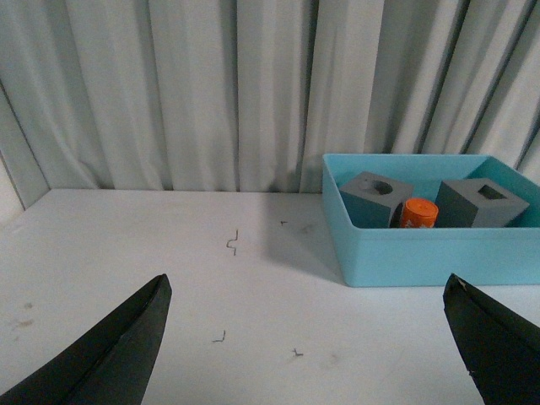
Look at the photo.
(1) Determine whether the gray cube at (x=374, y=197) is within 63 cm of the end-effector fingertips.
Solution: Yes.
